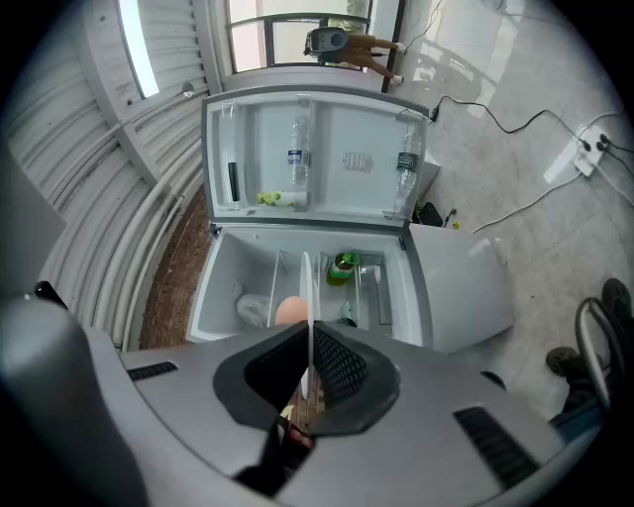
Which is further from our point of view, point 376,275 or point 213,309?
point 376,275

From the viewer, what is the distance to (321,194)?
0.481m

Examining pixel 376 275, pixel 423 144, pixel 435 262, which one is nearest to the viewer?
pixel 423 144

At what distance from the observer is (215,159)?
16.44 inches

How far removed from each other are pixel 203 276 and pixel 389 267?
2.595ft

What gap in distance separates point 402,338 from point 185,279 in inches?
62.57

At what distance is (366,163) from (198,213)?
176.0cm

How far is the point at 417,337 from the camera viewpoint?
427mm

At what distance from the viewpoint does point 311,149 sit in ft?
1.301

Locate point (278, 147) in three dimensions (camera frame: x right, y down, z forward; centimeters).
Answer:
(-12.0, -33.3, 40.9)

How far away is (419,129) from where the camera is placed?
338 millimetres

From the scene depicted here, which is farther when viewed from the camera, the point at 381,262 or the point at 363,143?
the point at 381,262

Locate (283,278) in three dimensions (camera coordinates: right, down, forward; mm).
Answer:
(-212, 170, 940)

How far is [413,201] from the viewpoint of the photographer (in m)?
0.452

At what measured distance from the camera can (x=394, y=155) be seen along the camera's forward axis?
1.314 ft

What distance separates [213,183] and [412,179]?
27.01 inches

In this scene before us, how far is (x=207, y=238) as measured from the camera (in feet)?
4.095
